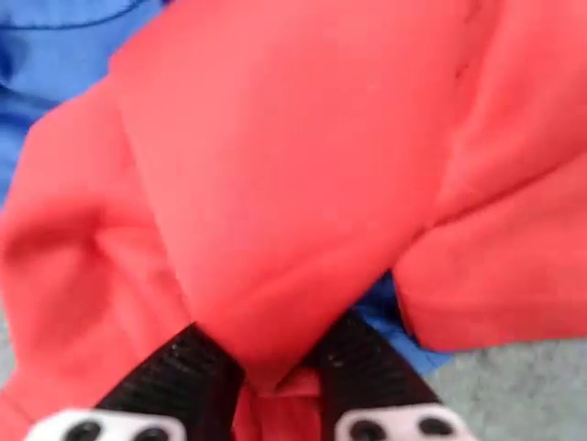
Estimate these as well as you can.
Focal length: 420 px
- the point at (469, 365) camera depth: 4.8 in.
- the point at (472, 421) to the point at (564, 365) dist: 1.2 in.
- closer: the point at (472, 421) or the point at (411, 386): The point at (411, 386).
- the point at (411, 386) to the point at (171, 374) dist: 1.9 in.
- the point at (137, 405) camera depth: 3.1 in.
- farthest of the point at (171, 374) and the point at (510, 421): The point at (510, 421).
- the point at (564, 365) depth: 4.7 in.
